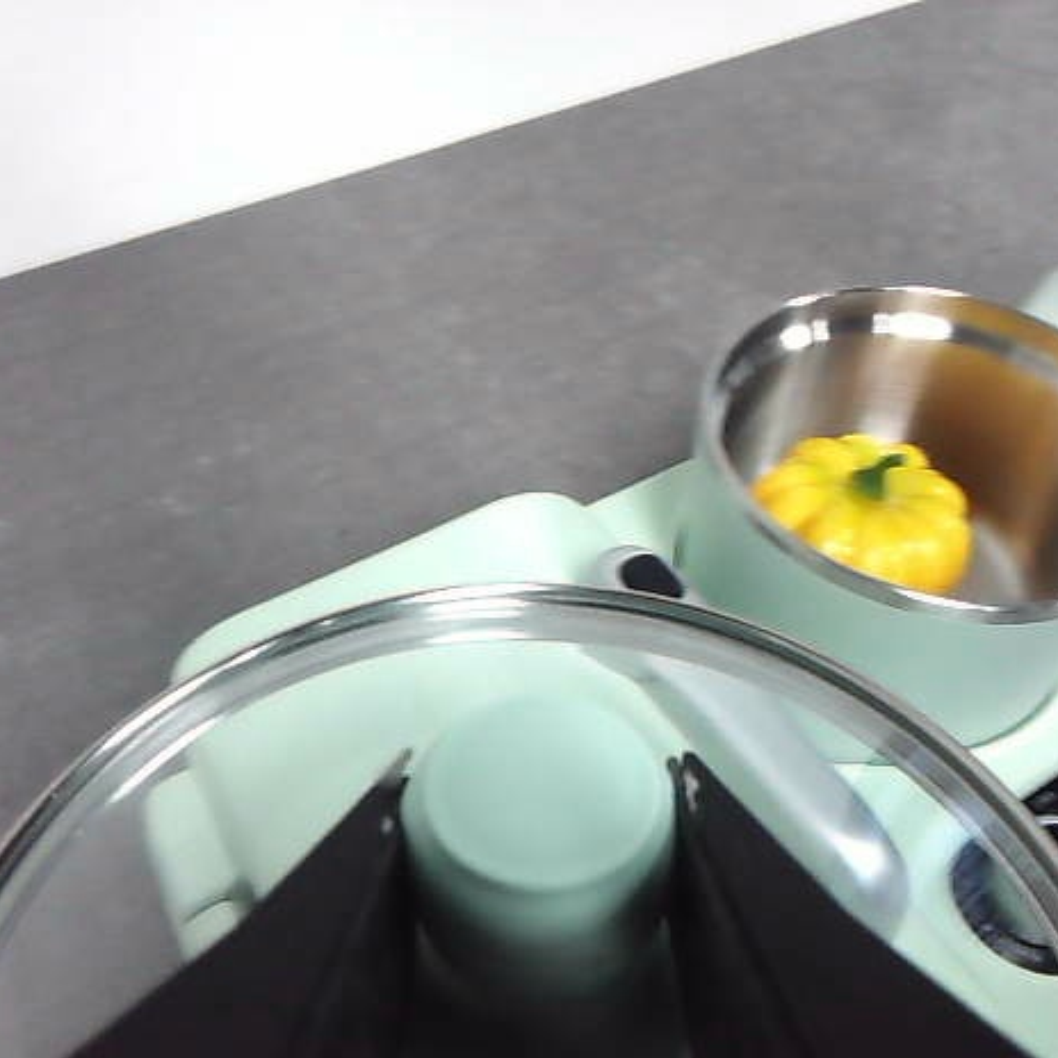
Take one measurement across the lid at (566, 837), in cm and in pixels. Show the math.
Physical span ≈ 15.3 cm
Edge pixels: (12, 837), (1047, 837)
Apparent span = 1047 − 12 = 1035 px
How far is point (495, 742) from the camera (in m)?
0.114
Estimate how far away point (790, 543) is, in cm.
31.8
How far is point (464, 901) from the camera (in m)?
0.103
